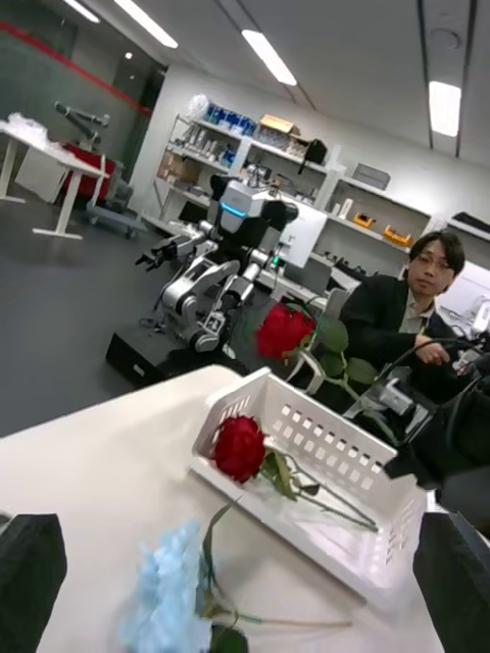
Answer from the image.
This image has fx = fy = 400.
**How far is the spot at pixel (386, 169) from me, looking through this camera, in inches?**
Estimated at 198.5 inches.

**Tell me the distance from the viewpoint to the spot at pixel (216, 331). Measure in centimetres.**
191.3 centimetres, roughly.

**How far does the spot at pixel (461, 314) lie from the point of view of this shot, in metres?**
2.419 metres from the camera.

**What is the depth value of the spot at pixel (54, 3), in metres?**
That's 5.043 metres.

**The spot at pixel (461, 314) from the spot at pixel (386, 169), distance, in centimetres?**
Estimated: 328.4 centimetres.

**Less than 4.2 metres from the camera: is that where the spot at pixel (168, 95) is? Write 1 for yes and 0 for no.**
0

